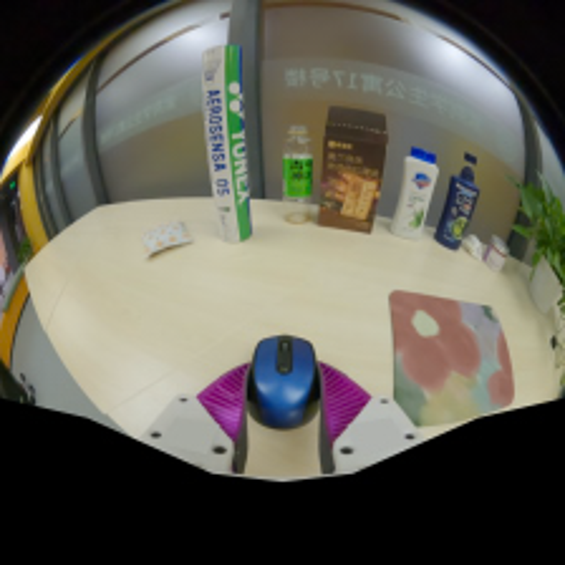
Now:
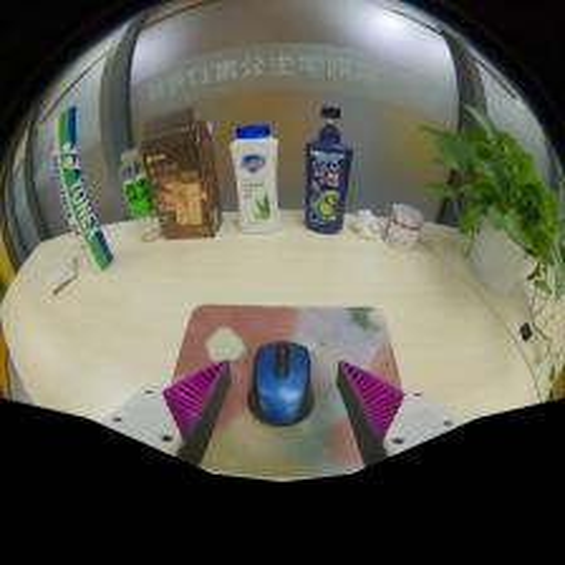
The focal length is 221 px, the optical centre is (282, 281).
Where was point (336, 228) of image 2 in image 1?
[457, 245]
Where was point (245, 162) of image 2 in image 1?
[416, 178]
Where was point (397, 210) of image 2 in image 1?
[495, 240]
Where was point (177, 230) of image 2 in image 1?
[336, 219]
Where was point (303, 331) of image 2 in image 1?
[465, 317]
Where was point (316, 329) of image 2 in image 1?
[471, 316]
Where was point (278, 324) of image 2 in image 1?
[451, 311]
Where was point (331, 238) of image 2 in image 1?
[453, 253]
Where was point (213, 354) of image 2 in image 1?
[420, 330]
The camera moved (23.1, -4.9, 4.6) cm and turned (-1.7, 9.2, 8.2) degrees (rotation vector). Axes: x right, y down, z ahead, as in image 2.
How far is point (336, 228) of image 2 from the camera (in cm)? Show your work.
Match in image 1: (457, 245)
Lens distortion: too large to triangulate
Estimated depth ≈ 40.3 cm
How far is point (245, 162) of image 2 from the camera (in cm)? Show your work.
Match in image 1: (416, 178)
Lens distortion: too large to triangulate
Estimated depth ≈ 31.9 cm
